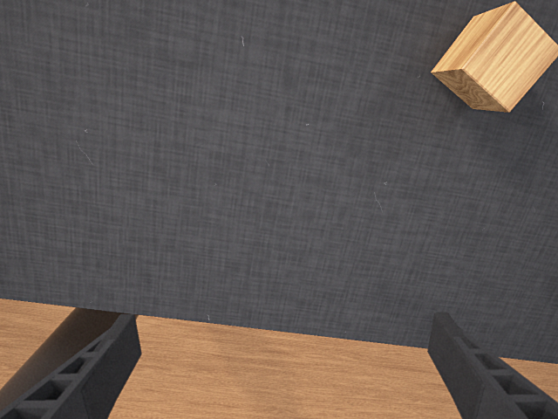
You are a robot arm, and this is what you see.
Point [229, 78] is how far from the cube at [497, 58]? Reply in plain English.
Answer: As the crow flies, the cube at [497, 58] to point [229, 78] is 0.16 m.
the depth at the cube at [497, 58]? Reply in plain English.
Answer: The camera sees the cube at [497, 58] at a depth of 0.18 m.
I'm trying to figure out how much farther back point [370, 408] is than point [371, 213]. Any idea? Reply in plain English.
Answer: Along the optical axis, point [370, 408] is offset behind point [371, 213] by 0.91 m.
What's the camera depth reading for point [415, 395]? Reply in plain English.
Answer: From the lens, point [415, 395] is about 1.15 m away.
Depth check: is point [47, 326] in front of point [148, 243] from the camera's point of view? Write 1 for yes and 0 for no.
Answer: 0
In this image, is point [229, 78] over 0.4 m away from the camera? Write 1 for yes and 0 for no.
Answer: 0
